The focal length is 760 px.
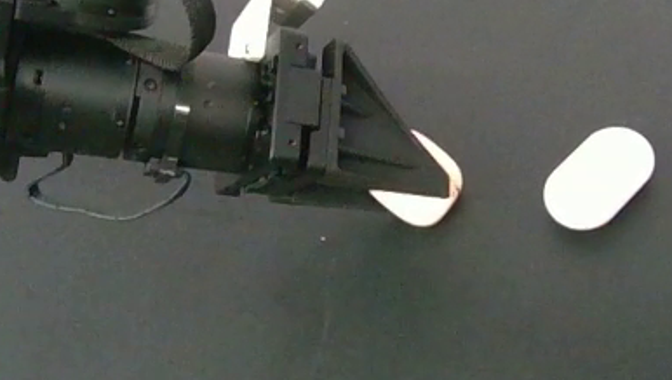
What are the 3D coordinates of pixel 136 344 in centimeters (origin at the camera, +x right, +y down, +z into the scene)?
(-10.6, 8.2, 43.1)

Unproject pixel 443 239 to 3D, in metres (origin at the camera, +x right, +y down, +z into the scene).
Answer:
(0.059, 0.026, 0.412)

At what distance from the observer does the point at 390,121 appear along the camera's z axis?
1.216 feet

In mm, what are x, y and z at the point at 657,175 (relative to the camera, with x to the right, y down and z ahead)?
(174, -8, 395)

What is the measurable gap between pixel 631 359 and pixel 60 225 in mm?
360

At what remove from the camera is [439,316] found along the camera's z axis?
384 millimetres

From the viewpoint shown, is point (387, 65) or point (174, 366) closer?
point (174, 366)

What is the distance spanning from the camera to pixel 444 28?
524 mm

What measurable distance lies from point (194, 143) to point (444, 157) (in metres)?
0.17

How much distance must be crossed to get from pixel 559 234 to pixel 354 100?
13.1 cm

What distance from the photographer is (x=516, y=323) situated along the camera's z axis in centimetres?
36.8

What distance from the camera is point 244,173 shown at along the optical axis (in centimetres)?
35.4

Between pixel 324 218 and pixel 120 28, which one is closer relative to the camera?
pixel 120 28

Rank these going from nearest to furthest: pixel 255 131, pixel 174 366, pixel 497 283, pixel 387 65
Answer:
pixel 255 131
pixel 497 283
pixel 174 366
pixel 387 65

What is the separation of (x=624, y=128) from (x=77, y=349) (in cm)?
33.1

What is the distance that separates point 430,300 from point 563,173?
97 millimetres

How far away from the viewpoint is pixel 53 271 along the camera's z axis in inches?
19.17

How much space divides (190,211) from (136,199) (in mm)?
44

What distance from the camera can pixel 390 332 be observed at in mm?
387

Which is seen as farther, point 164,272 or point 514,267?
point 164,272

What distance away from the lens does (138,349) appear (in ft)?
1.41

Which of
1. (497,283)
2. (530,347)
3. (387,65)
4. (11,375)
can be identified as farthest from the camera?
(387,65)

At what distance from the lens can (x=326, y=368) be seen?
0.39 metres
